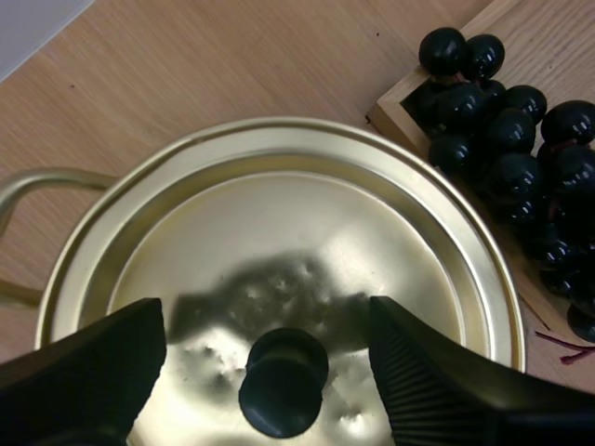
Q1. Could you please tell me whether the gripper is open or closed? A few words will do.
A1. It is open

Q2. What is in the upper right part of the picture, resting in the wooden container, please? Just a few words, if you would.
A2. A bunch of dark grapes

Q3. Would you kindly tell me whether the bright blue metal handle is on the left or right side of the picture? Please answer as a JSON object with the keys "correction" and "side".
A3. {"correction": "The metal handle is gold-coloured, not bright blue.", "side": "left"}

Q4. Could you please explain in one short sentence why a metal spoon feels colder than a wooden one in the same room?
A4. Metal conducts heat away from your hand faster than wood does.

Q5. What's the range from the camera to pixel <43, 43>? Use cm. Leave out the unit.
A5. 19.9

